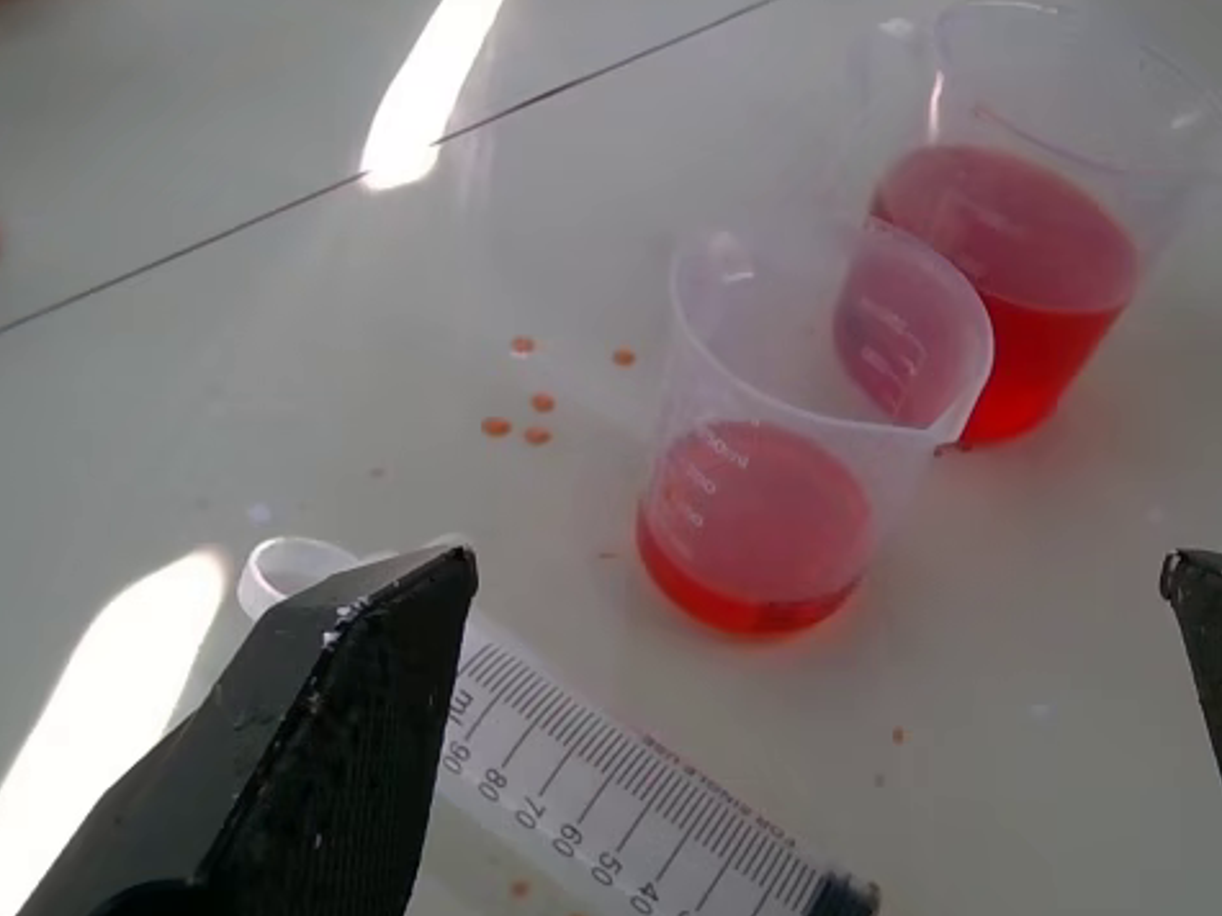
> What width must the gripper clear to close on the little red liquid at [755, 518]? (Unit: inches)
2.4
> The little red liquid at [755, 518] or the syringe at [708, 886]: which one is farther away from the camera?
little red liquid
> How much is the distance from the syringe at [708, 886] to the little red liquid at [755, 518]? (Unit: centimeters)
8.6
